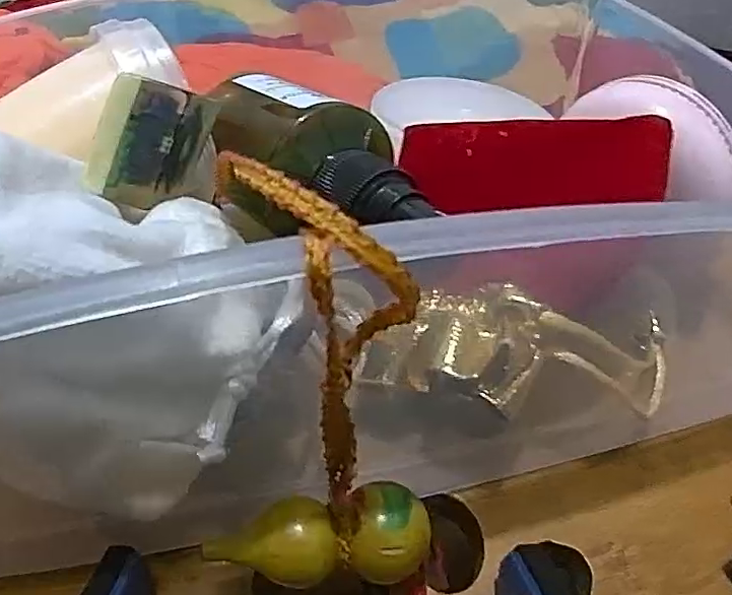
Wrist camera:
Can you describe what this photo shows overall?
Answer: A translucent plastic bin filled with mixed items sits on a wooden surface. Inside are a bottle, cups, a white cloth-like item, a flat red item and a shiny gold figure seen through the side. A gourd-shaped ornament on an orange-brown cord hangs in front of the bin.
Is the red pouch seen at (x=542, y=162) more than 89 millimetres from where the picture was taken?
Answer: yes
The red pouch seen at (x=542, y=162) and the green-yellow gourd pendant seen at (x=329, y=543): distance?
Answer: 104 millimetres
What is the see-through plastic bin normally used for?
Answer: It is normally used for storing and carrying things.
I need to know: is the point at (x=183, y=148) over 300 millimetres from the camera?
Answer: no
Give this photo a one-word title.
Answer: Clutter
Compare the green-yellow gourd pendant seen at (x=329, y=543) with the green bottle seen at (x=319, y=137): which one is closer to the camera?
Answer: the green-yellow gourd pendant
